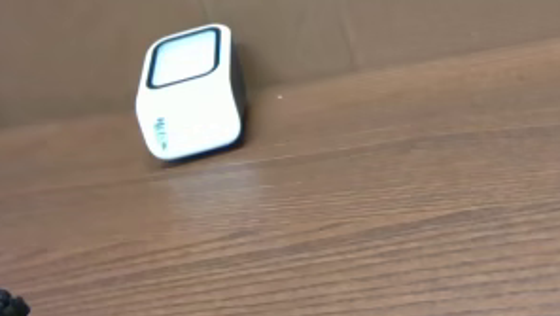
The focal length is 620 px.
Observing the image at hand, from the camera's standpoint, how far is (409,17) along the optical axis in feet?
1.944

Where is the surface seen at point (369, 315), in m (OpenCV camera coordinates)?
(0.051, 0.087, 0.350)

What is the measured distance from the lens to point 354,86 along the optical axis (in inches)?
24.16

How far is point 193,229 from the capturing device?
482 mm

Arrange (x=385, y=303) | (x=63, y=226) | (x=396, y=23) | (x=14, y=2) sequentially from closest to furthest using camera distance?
(x=385, y=303) → (x=63, y=226) → (x=396, y=23) → (x=14, y=2)

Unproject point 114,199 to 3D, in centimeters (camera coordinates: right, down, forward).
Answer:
(-14.4, 3.5, 56.7)

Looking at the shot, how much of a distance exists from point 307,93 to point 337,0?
99 mm

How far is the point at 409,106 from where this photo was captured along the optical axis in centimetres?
53.8

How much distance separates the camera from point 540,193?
384 millimetres

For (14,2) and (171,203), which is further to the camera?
(14,2)

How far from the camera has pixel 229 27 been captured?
0.662m

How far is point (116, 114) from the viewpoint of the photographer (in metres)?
0.754

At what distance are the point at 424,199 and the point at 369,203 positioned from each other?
40 millimetres

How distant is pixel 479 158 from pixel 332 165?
0.119 metres

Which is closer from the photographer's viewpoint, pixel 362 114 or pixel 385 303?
pixel 385 303

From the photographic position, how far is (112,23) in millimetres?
706

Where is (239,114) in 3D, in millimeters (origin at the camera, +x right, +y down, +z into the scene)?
(-36, -41, 570)

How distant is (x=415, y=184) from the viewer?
0.439 meters

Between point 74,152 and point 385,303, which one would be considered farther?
point 74,152

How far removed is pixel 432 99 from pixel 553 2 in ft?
0.492

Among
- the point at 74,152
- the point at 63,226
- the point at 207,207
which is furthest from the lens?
the point at 74,152

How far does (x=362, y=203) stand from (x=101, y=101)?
44.6cm

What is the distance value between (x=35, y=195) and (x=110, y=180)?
81mm
